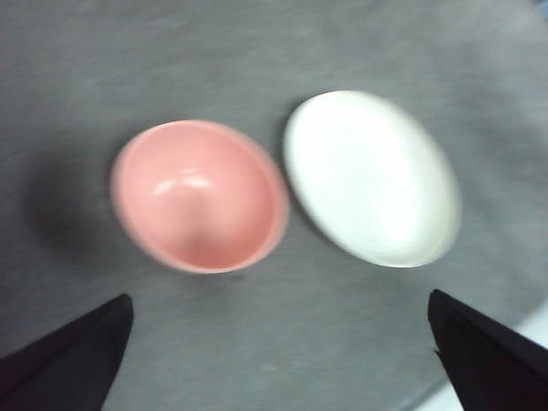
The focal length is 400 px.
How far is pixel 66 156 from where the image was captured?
12.61 inches

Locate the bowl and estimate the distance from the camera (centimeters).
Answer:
[198, 196], 33.6 centimeters

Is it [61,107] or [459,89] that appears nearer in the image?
[61,107]

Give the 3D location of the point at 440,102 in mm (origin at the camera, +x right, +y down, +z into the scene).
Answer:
(228, -141, 545)

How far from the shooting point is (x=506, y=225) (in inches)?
19.60

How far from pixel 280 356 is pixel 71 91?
280 mm

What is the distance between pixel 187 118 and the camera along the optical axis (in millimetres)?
377

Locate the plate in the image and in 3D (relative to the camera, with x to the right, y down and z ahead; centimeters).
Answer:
[373,176], at (10.7, -3.2, 43.2)

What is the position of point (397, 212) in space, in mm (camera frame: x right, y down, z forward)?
(132, 8, 425)

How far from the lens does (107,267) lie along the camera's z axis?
0.299 metres

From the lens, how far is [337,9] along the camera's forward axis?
0.537 m

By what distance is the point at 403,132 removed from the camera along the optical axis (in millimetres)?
473

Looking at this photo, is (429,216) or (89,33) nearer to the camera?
(89,33)

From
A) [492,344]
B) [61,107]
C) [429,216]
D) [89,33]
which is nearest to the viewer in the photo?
[492,344]

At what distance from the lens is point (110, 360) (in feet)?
0.360

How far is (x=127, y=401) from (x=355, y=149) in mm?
318

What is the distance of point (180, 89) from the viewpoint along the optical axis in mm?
386

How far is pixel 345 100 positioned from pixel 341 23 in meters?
0.147

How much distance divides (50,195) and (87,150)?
0.048 meters
